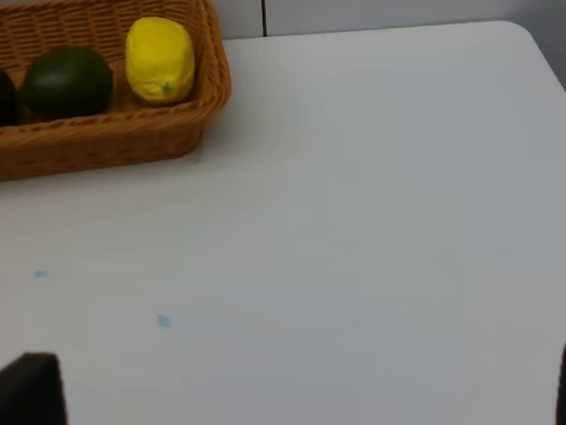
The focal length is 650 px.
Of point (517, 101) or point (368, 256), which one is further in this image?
point (517, 101)

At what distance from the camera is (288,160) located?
21.83 inches

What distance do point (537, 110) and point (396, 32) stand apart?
0.174 meters

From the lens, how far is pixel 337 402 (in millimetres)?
403

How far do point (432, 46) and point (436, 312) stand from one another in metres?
0.327

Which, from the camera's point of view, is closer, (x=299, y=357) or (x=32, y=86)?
(x=299, y=357)

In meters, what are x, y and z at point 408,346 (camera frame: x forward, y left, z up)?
(0.427, -0.083, -0.089)

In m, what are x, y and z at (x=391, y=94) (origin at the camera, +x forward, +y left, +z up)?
(0.614, -0.102, 0.112)

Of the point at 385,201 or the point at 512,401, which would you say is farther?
the point at 385,201

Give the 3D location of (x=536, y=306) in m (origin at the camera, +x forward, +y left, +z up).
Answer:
(0.446, -0.174, -0.064)

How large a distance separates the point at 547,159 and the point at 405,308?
20.1 centimetres

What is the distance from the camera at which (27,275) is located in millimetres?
479

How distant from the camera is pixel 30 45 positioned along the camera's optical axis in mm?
609

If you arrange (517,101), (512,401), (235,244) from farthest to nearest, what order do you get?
(517,101) > (235,244) > (512,401)

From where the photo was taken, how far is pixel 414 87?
61.9 centimetres

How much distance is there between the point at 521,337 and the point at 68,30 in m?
0.472

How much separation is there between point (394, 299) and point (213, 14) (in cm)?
31.2

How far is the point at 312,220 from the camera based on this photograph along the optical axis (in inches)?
19.98

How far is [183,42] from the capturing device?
0.557 m

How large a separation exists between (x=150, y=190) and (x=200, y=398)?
19.4cm

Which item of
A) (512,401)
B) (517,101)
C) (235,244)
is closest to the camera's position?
(512,401)

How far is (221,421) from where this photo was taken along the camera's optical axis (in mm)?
397

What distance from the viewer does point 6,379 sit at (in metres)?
0.103
